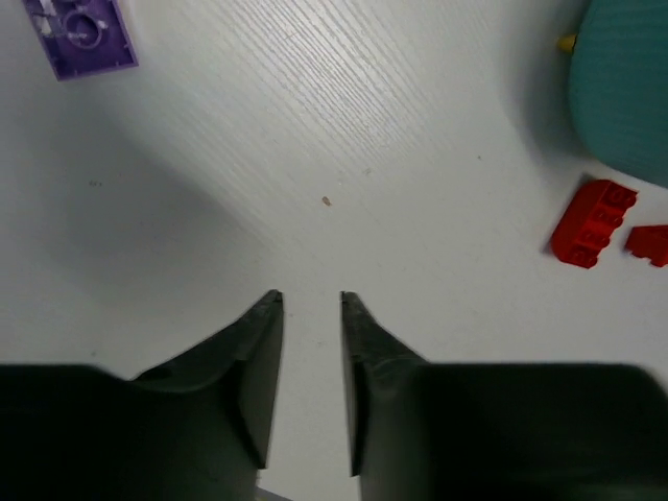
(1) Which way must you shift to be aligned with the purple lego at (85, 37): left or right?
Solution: Left, no doubt.
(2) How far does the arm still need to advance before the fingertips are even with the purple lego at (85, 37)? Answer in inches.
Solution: Something like 3 in.
